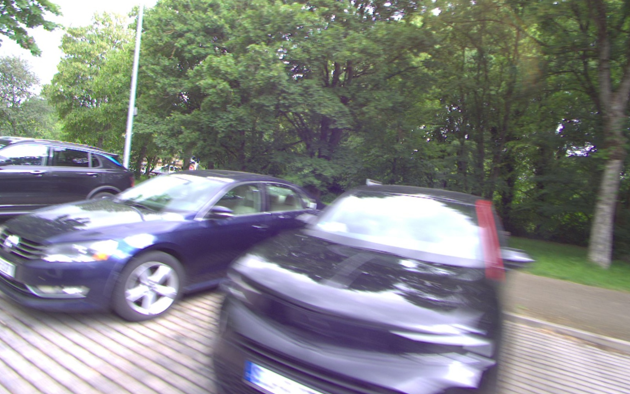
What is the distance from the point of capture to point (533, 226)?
1089 inches

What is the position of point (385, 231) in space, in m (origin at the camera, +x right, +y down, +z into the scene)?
(0.77, 0.36, 4.08)

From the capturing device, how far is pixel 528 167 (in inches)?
1070

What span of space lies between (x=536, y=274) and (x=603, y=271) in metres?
2.68

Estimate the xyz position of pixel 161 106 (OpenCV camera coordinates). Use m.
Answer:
(-7.84, -4.47, 19.44)

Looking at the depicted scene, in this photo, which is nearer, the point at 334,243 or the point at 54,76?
the point at 334,243

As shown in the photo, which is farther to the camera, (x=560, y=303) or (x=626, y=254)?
(x=626, y=254)

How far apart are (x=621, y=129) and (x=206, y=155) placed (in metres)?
16.9

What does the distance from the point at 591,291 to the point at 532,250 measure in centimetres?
926

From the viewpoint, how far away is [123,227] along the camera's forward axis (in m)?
3.53

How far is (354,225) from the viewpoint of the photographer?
3.98m

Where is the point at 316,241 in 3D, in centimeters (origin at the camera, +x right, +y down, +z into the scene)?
(1, 35, 307)

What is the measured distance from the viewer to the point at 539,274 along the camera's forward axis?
25.7 feet

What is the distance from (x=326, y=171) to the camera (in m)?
14.9

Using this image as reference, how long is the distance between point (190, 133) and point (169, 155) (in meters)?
1.73

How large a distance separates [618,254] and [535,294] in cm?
1172

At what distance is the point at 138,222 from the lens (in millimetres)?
3583

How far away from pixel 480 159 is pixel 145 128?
53.1ft

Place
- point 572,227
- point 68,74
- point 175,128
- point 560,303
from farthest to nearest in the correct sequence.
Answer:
point 68,74
point 572,227
point 175,128
point 560,303

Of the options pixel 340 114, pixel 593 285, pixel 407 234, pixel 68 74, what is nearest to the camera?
pixel 407 234

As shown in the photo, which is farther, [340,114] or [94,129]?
[94,129]

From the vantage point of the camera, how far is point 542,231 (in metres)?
26.1

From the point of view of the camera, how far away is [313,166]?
14989mm
